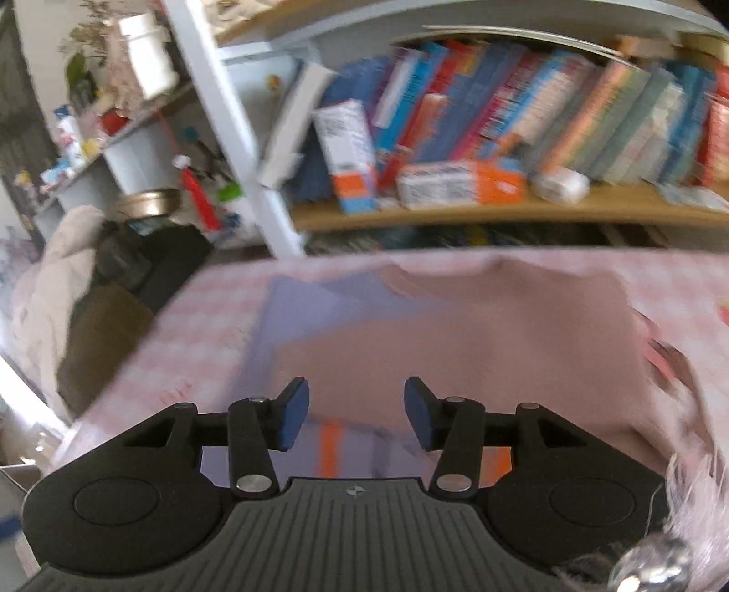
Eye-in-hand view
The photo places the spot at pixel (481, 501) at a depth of 2.0 inches.
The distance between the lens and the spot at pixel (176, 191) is 23.5 inches.
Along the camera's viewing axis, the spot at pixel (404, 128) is 15.3 inches out.
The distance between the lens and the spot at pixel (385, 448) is 8.2 inches.
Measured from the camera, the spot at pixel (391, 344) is 10.8 inches away.
